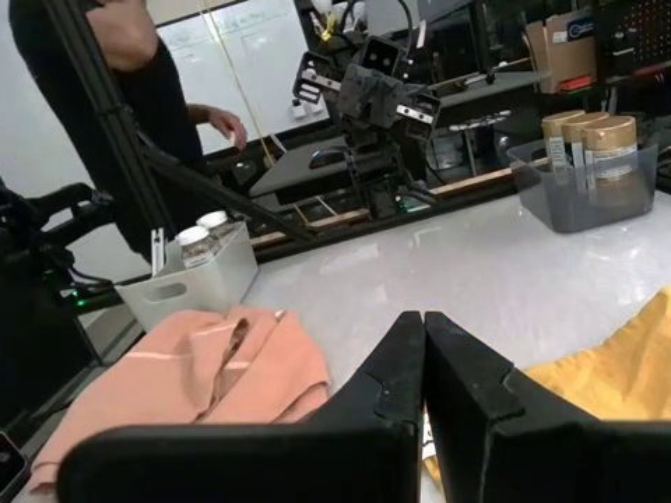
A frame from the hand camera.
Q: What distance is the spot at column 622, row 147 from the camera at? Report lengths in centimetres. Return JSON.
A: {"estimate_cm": 50}
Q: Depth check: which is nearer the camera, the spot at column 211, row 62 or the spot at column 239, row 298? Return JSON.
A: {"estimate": "spot at column 239, row 298"}
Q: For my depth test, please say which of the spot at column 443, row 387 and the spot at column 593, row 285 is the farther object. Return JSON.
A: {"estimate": "spot at column 593, row 285"}
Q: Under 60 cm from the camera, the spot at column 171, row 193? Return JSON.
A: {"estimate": false}
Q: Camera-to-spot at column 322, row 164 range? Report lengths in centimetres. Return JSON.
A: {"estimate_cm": 104}
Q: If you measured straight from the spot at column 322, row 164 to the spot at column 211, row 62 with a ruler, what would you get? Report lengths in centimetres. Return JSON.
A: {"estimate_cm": 198}
